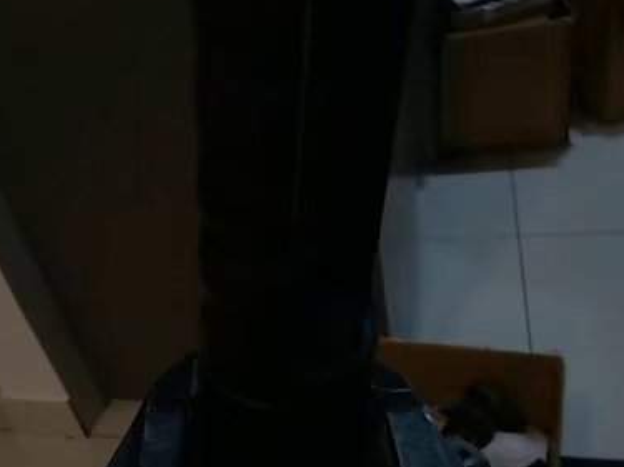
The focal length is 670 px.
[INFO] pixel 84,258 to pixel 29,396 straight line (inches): 10.8
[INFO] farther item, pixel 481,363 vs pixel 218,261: pixel 481,363
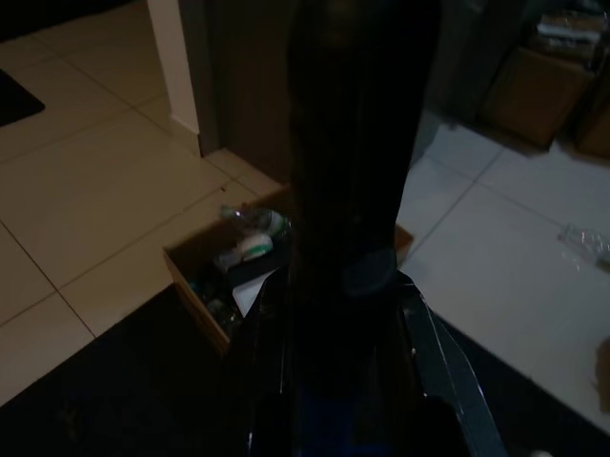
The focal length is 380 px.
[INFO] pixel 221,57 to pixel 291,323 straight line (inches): 41.2
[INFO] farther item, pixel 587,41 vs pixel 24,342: pixel 587,41
